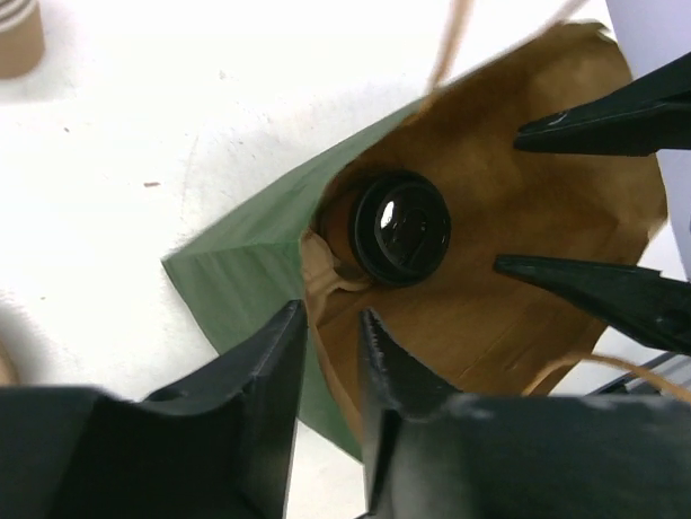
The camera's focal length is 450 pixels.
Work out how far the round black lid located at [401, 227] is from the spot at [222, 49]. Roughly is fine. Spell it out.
two hundred sixty-two millimetres
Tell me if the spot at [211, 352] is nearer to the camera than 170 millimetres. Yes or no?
no
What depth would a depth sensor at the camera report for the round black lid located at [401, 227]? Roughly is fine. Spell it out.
three hundred twenty-five millimetres
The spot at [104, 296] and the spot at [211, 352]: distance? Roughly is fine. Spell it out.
ninety-nine millimetres
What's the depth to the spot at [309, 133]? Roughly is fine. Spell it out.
four hundred fifty-three millimetres
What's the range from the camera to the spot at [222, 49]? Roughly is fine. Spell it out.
four hundred twenty-eight millimetres
